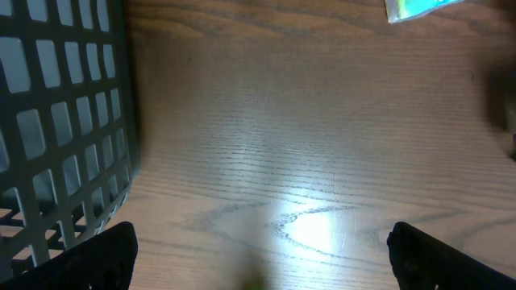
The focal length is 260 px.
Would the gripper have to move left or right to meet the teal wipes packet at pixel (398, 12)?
Right
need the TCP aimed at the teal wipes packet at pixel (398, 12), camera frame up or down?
Up
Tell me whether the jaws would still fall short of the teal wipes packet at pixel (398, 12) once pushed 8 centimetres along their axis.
Yes
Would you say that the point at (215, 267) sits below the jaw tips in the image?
Yes
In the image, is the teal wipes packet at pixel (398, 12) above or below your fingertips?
Above
